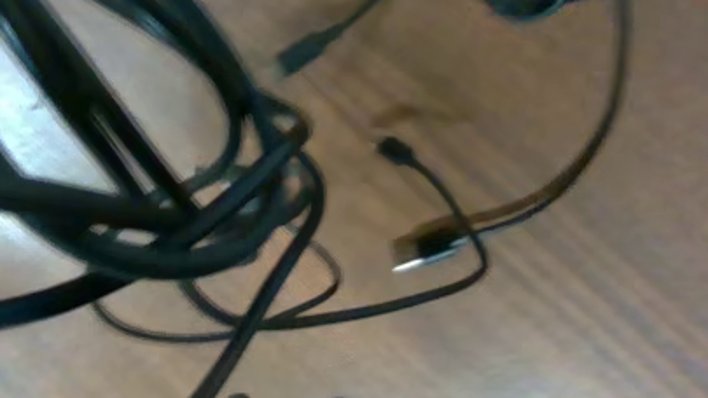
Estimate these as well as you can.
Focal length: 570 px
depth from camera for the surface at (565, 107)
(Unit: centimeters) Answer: 26.9 centimeters
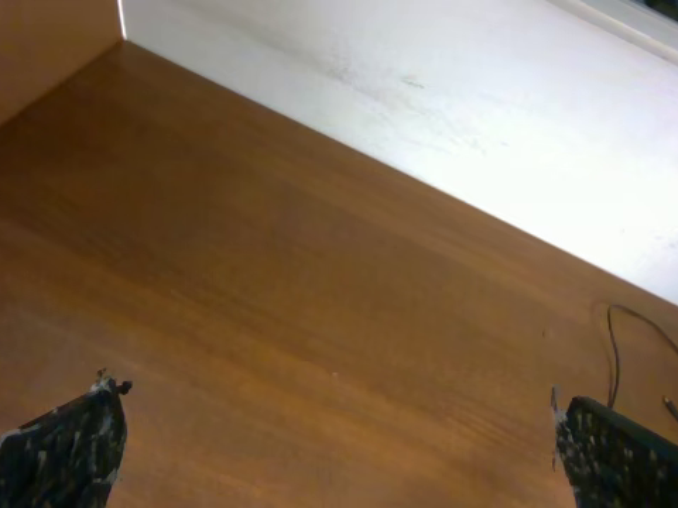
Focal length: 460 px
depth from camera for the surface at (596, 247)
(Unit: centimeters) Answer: 83.8 centimeters
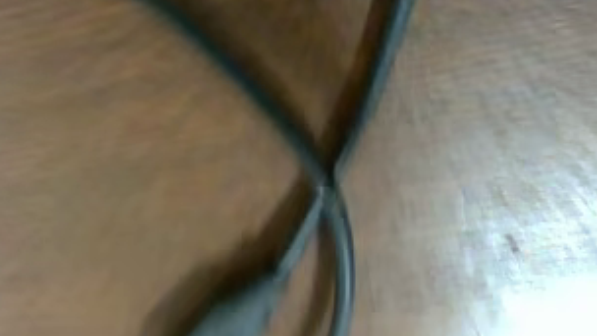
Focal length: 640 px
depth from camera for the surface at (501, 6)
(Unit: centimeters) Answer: 11.9 centimeters
